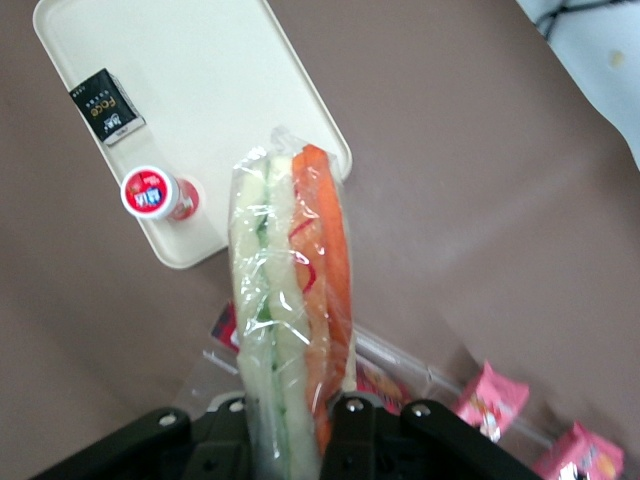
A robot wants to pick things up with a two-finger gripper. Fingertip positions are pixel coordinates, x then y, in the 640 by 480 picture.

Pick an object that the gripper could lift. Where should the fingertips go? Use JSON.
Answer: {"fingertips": [[152, 228], [168, 162]]}

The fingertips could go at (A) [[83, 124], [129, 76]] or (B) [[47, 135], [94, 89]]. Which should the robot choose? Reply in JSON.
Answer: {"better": "A", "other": "finger_hits_object"}

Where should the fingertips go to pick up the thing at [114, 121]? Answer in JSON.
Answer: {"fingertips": [[84, 129], [137, 93]]}

